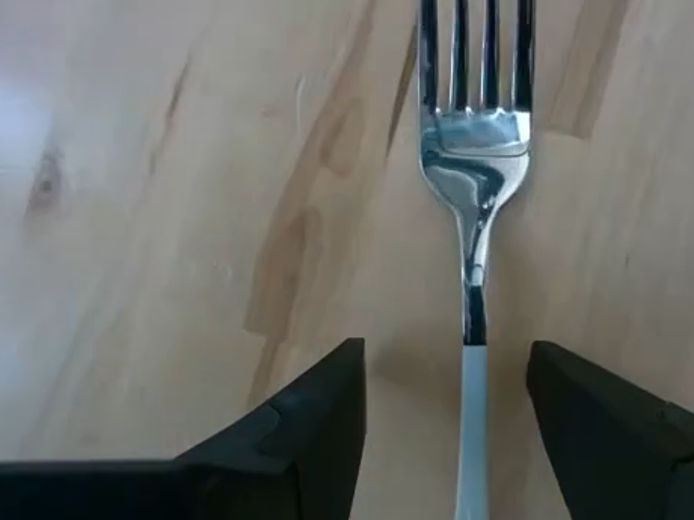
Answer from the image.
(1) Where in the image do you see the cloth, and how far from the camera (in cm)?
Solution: I can't tell, because I don't see any cloth.
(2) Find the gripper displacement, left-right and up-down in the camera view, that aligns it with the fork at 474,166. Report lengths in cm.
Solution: Right: 0.4cm, up: 4.2cm
